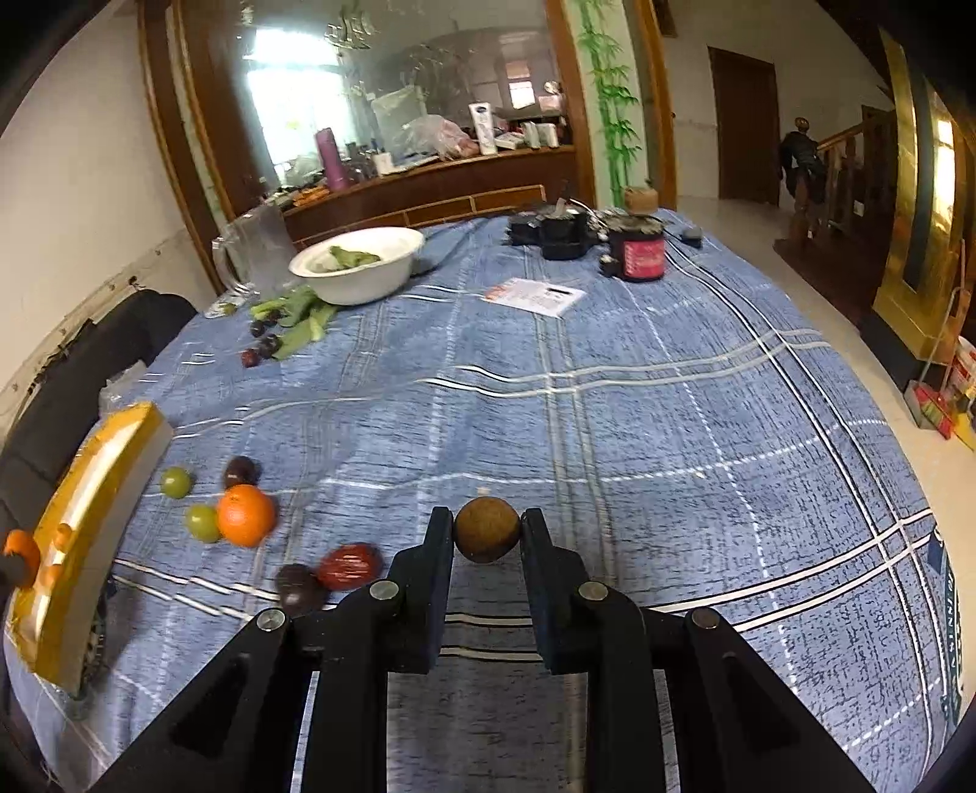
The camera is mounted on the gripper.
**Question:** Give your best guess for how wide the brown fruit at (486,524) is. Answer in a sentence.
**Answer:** Edge to edge, the brown fruit at (486,524) spans 2.2 centimetres.

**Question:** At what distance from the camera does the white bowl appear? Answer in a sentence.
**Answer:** Along the camera's viewing axis, the white bowl is 34.7 centimetres out.

